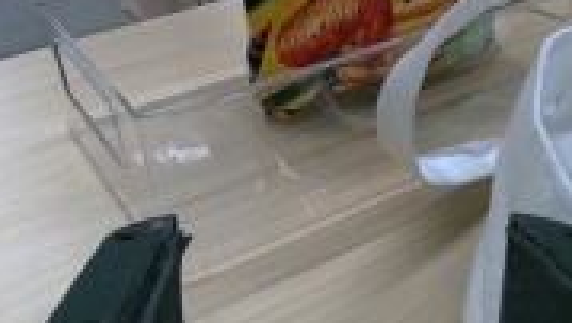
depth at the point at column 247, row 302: 274 mm.
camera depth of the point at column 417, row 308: 268 mm.
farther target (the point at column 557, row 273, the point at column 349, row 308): The point at column 349, row 308.
